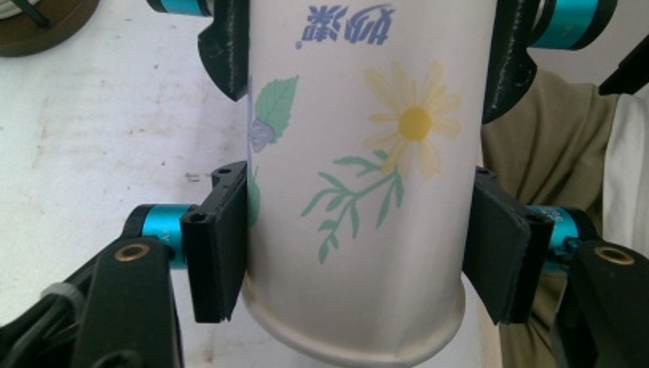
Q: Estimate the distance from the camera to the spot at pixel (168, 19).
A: approximately 9.3 inches
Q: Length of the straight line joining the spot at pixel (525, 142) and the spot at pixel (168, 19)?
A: approximately 11.9 inches
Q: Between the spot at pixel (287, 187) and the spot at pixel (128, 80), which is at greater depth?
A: the spot at pixel (128, 80)
